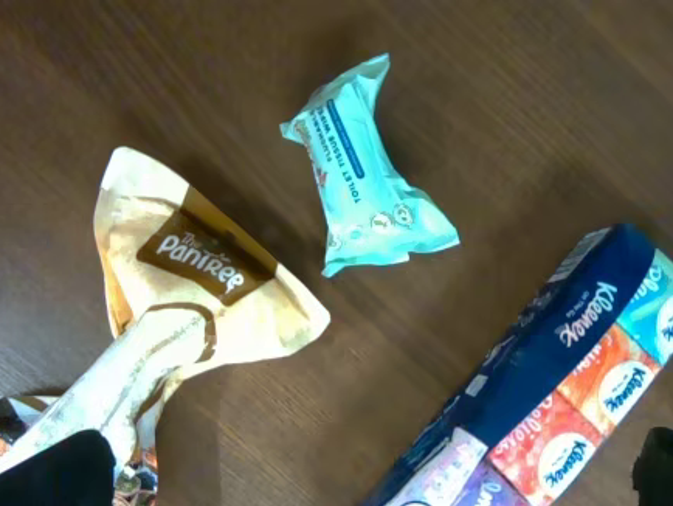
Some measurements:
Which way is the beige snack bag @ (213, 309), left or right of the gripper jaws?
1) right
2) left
2) left
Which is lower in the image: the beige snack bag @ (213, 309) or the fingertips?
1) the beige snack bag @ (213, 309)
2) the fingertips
2) the fingertips
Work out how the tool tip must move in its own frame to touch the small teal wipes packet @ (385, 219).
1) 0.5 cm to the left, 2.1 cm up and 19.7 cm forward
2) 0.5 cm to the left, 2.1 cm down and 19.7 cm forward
2) 0.5 cm to the left, 2.1 cm down and 19.7 cm forward
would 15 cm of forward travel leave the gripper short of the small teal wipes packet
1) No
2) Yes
2) Yes
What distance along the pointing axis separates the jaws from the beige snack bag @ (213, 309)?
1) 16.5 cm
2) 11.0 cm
1) 16.5 cm
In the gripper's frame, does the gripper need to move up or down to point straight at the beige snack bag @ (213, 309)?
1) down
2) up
1) down
